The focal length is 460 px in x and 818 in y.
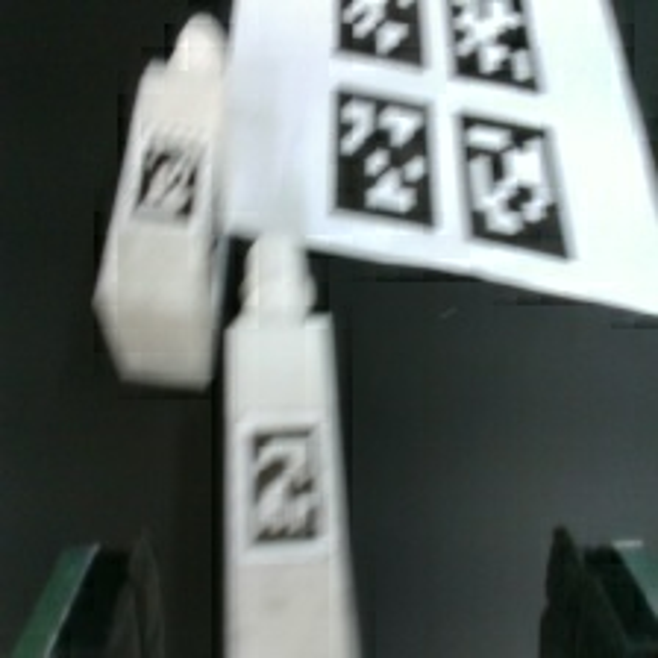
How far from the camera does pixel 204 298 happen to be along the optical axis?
0.511 feet

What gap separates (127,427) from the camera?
0.163 metres

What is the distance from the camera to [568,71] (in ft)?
0.810

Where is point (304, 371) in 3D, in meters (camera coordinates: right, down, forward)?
(-0.009, 0.008, 0.143)

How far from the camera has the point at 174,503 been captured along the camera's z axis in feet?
0.514

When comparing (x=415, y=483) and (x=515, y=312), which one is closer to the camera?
(x=415, y=483)

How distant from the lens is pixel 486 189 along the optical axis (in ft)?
0.703

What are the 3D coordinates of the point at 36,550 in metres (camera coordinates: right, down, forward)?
(-0.094, 0.041, 0.148)

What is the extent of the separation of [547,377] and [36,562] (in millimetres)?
186

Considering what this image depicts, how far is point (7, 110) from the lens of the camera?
0.203m

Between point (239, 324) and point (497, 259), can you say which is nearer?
point (239, 324)

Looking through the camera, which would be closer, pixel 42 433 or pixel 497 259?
pixel 42 433

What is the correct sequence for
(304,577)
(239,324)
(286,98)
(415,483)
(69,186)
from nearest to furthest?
(304,577) → (239,324) → (415,483) → (69,186) → (286,98)

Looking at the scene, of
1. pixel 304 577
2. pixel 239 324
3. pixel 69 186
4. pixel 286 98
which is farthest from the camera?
pixel 286 98

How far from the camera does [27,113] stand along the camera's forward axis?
20.3 centimetres

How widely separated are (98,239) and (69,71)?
0.196 feet

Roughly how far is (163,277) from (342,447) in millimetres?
70

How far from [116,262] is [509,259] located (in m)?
0.156

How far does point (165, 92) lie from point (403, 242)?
0.101 metres

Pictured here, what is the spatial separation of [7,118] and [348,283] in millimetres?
154

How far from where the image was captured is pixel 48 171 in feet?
0.638

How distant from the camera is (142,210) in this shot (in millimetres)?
156

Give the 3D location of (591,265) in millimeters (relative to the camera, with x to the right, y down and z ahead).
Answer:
(114, -14, 206)
